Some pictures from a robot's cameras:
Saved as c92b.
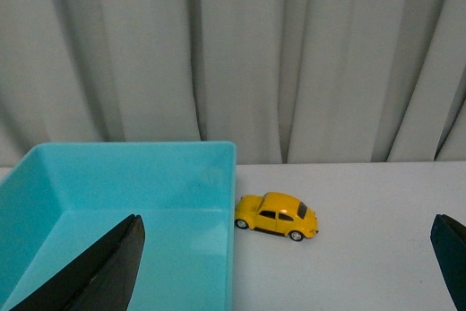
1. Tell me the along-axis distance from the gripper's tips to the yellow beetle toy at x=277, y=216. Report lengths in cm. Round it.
25 cm.
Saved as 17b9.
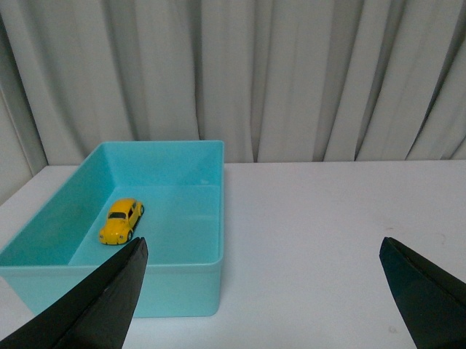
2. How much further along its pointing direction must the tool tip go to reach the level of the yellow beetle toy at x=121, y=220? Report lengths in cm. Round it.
27 cm.
